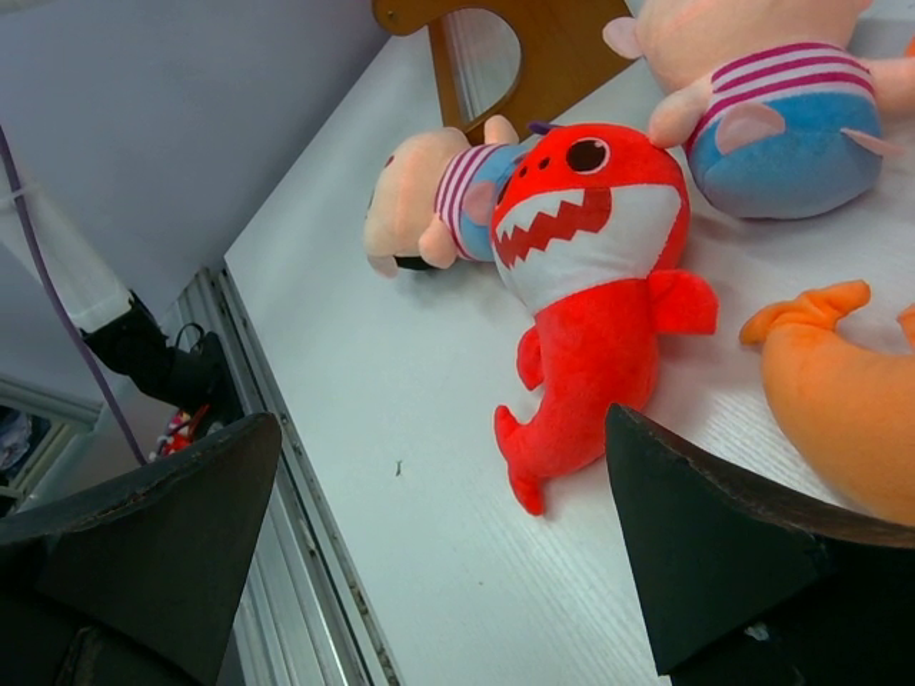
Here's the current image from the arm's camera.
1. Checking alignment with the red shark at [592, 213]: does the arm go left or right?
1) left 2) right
2
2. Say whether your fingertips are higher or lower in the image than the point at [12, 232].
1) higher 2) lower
2
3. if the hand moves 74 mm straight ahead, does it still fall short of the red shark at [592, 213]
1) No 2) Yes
2
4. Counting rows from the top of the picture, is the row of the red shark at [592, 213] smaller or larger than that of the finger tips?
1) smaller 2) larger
1
